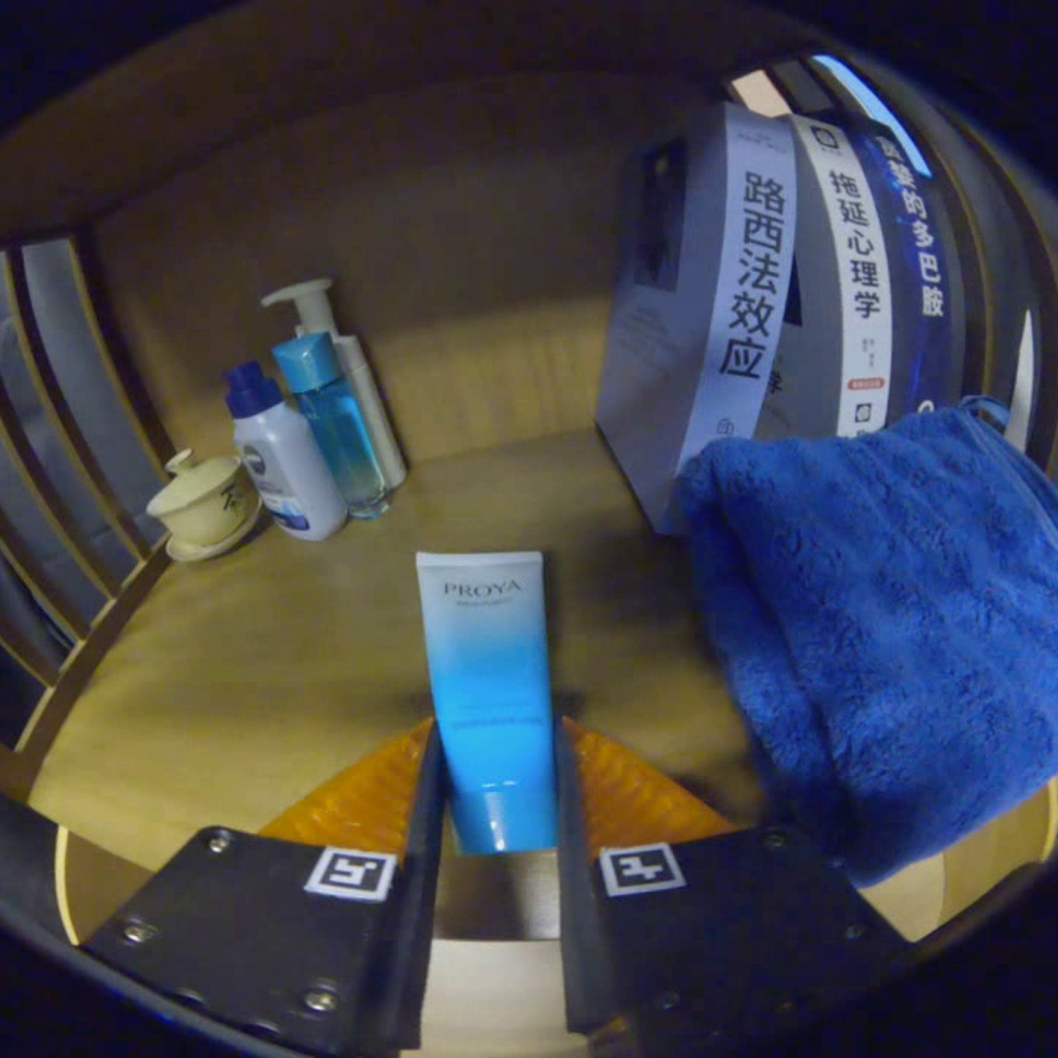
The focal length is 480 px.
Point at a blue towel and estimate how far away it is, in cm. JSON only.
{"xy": [905, 647], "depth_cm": 8.3}
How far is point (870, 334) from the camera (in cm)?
14.8
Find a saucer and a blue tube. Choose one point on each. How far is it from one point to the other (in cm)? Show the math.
Saucer: at (209, 551), depth ≈ 30.1 cm
Blue tube: at (485, 676), depth ≈ 12.4 cm
Offset across the image ≈ 21.1 cm
Depth offset = 30.1 - 12.4 = 17.7 cm
Distance = √(offset across the image² + depth offset²) = √(21.1² + 17.7²) = 27.5 cm
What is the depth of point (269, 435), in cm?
25.2
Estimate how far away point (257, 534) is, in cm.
33.6
